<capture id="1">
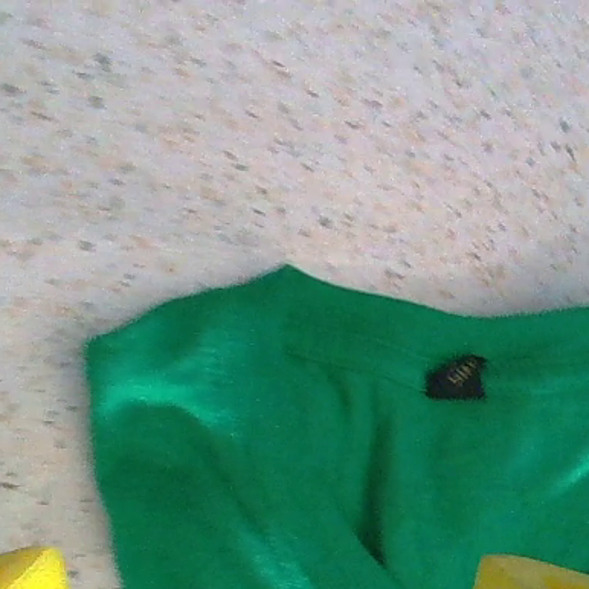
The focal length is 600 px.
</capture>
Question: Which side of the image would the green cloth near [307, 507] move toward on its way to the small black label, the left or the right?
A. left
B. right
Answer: B

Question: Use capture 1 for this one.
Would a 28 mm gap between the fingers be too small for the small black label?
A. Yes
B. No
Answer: B

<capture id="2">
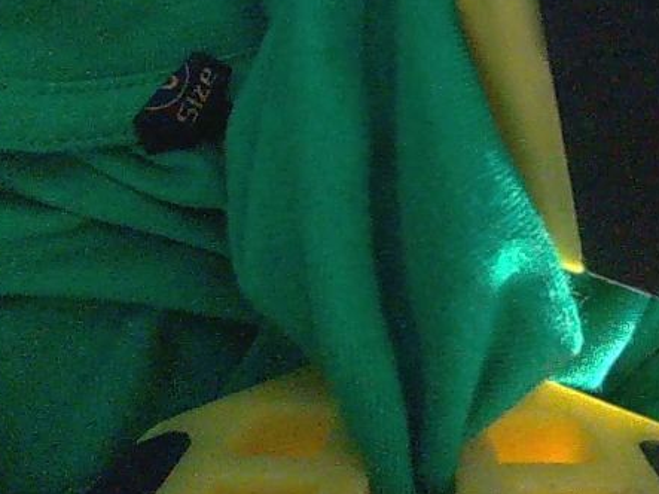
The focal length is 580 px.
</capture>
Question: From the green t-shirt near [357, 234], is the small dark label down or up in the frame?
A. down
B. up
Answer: B

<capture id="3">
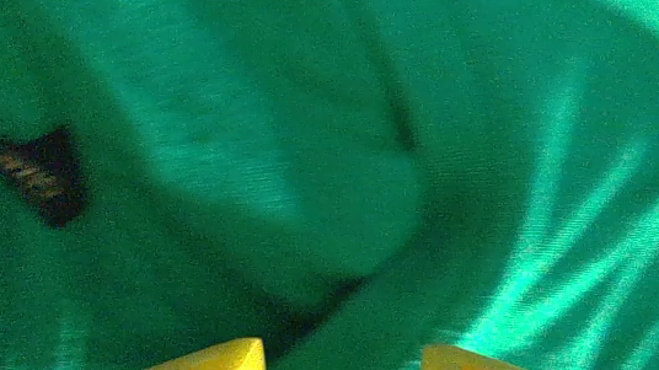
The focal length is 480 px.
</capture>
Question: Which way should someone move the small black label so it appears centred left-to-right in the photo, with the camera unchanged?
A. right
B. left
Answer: A

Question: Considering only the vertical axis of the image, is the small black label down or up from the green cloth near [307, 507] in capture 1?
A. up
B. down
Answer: A

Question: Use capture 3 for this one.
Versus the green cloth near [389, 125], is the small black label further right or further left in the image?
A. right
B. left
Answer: B

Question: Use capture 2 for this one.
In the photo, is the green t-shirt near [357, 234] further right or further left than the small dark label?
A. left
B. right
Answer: B

